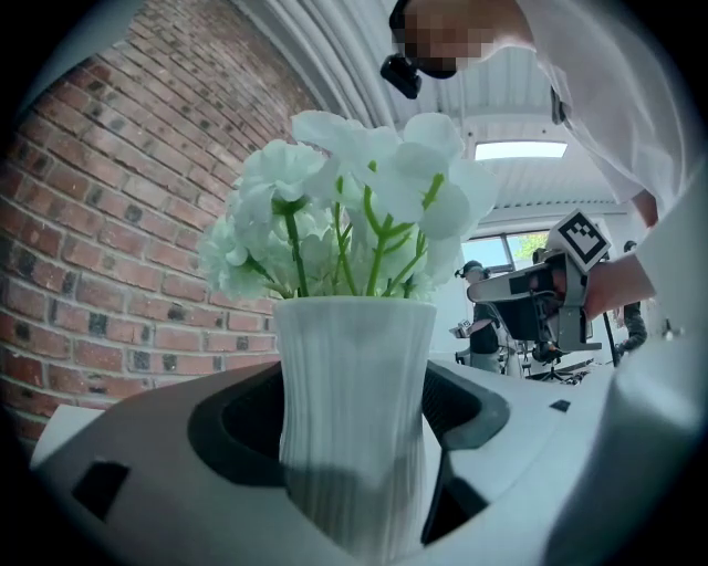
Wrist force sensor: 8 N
Q1. Please give distance of the white ribbed vase at (355,420) from the point at (328,337). Report lengths in inches.
A1. about 1.7 inches

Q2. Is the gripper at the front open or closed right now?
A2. It is partly open, with a vase between its jaws.

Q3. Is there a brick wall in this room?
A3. Yes, there is

Q4. Of the point at (471,255) and the point at (378,338), which lies nearer to the camera?
A4. the point at (378,338)

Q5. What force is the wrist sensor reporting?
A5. 8 N

Q6. I want to know how far the point at (324,391) is from the camera. Report lengths in inches.
A6. about 2.6 inches

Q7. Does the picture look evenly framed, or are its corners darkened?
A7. The corners are dark

Q8. Which would the camera see as farther away: the white ribbed vase at (355,420) or the point at (206,224)?
A8. the point at (206,224)

